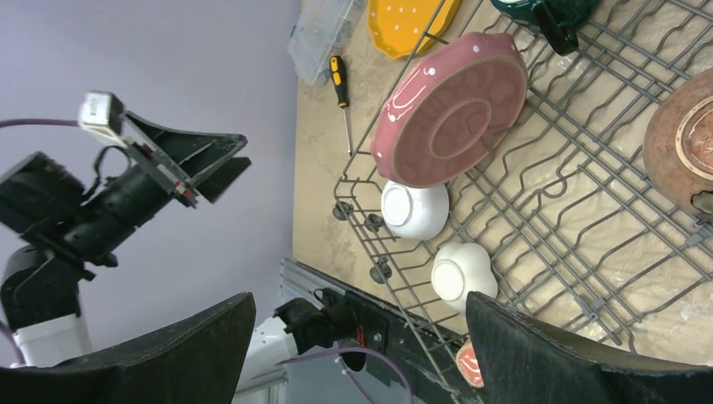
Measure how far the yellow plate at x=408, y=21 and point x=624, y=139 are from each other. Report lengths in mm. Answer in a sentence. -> As the crow flies, the yellow plate at x=408, y=21 to point x=624, y=139 is 363 millimetres.
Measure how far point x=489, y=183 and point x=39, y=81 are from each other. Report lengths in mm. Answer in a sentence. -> As the crow flies, point x=489, y=183 to point x=39, y=81 is 735 millimetres.
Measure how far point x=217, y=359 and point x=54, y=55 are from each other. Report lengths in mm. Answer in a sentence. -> As the crow flies, point x=217, y=359 to point x=54, y=55 is 752 millimetres.
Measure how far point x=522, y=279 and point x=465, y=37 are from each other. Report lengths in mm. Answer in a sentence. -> As the crow flies, point x=522, y=279 to point x=465, y=37 is 289 millimetres.
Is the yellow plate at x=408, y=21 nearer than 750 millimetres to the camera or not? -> yep
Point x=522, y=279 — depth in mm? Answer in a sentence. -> From the look of it, point x=522, y=279 is 447 millimetres from the camera.
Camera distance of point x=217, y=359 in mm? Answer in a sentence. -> Point x=217, y=359 appears at a camera distance of 106 millimetres.
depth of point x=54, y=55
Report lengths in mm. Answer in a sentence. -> From the look of it, point x=54, y=55 is 606 millimetres from the camera.
